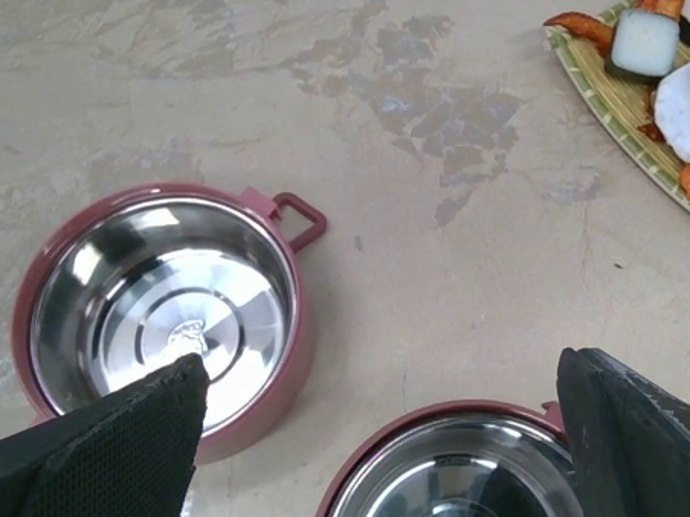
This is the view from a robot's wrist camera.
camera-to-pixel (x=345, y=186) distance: 438mm.
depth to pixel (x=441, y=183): 435mm.
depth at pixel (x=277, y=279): 393mm.
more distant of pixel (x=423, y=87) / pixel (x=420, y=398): Pixel (x=423, y=87).
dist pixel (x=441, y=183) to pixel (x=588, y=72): 133mm.
